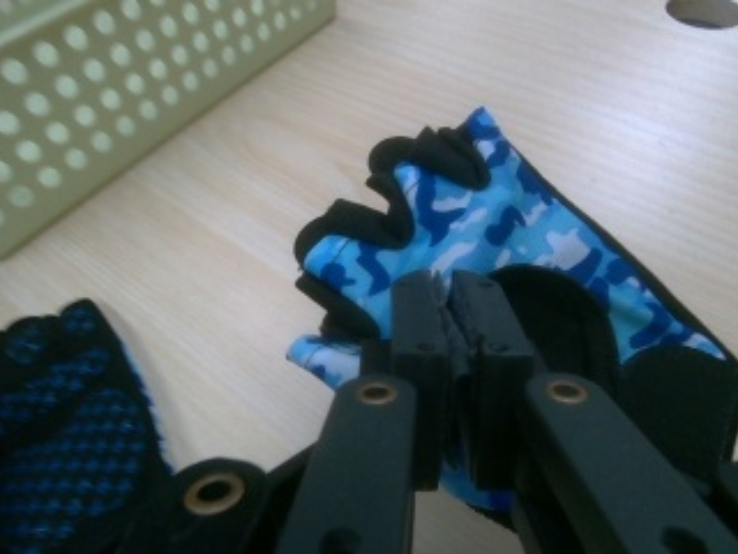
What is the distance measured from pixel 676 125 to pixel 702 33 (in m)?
0.100

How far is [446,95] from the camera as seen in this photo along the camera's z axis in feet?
0.957

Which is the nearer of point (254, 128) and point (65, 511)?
point (65, 511)

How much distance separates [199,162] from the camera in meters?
0.276

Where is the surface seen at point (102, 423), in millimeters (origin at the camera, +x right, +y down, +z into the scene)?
(-95, 52, 183)

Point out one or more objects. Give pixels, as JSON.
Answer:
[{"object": "blue glove", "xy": [517, 231]}]

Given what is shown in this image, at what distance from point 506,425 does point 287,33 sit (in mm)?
312

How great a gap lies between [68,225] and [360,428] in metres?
0.250

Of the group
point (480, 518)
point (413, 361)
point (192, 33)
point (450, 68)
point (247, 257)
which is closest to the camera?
point (413, 361)

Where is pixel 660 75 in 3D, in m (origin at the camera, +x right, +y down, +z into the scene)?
(0.172, -0.119, 0.286)

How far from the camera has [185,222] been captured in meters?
0.250

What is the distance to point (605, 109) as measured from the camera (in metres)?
0.272

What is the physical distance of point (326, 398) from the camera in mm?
189

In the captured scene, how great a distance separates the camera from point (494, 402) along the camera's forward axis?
7.4 cm

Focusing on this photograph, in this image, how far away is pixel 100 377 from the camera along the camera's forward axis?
194 mm

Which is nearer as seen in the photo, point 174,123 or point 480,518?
point 480,518

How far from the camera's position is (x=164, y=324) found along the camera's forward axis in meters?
0.216

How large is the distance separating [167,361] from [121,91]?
13.9 centimetres
